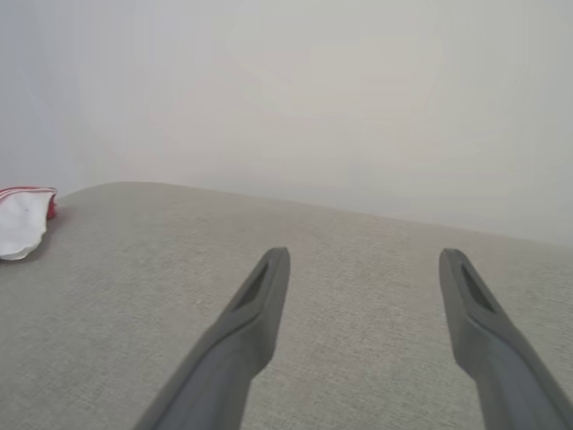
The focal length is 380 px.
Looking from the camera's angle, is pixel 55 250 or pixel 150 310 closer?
pixel 150 310

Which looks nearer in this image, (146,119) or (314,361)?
(314,361)

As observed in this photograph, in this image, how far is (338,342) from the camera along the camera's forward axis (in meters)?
0.256

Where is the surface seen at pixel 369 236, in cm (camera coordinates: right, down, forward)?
(8.0, 2.1, 36.3)

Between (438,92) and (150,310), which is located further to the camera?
(438,92)

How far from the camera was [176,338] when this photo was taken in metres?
0.292

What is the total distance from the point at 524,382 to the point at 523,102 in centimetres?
46.1

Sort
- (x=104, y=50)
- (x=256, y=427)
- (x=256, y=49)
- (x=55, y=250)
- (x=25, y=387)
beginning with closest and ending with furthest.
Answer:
(x=256, y=427), (x=25, y=387), (x=55, y=250), (x=256, y=49), (x=104, y=50)

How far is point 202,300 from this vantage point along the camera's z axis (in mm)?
322

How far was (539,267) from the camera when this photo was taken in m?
0.282

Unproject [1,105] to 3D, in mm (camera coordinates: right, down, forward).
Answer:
(-596, -232, 896)

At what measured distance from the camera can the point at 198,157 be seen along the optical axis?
0.726m

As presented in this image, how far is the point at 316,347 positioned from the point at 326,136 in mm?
389

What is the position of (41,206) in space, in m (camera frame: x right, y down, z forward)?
(-0.278, -0.010, 0.493)

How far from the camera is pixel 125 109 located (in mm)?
752

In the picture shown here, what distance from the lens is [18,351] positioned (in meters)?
0.320

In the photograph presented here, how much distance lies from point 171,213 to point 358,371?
31.8 cm

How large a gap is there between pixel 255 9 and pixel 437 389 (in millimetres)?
521

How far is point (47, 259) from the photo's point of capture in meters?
0.439

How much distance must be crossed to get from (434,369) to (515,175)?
35.4cm

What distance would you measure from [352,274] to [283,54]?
372 mm

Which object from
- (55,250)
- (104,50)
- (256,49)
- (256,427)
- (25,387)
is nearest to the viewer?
(256,427)

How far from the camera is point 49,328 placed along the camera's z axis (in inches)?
13.19
